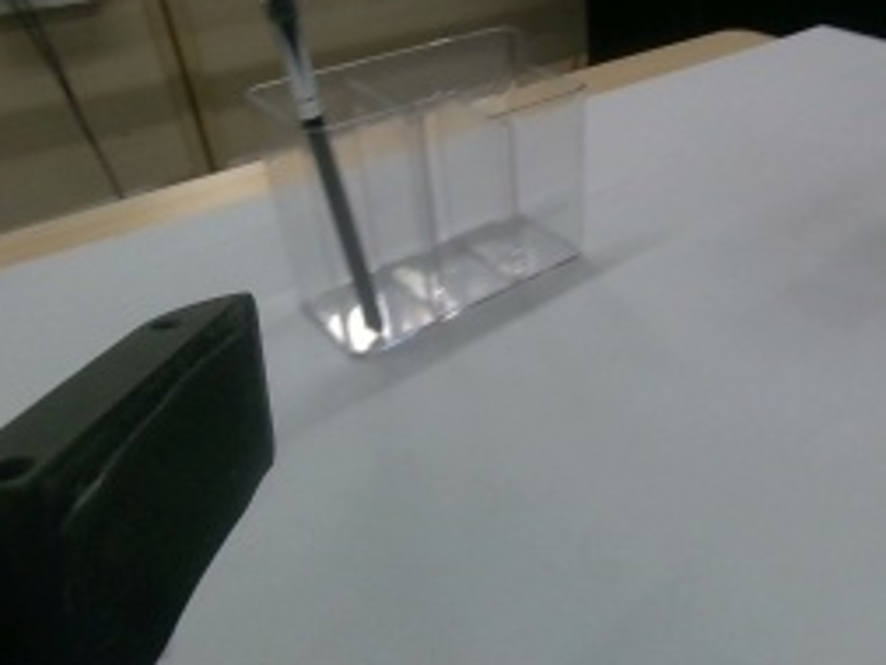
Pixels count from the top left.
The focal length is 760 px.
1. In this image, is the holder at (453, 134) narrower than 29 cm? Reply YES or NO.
YES
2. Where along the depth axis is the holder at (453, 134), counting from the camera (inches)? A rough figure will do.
11 in
